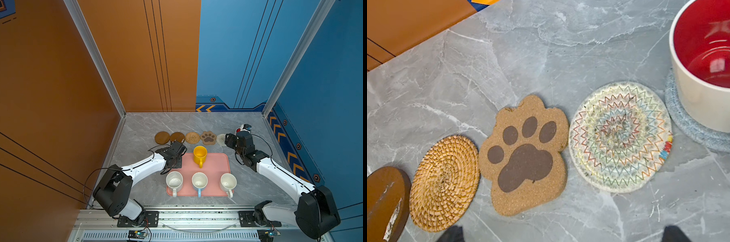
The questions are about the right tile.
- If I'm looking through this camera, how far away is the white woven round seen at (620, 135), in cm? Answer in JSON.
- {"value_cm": 28}
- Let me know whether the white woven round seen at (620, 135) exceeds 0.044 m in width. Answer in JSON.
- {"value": true}
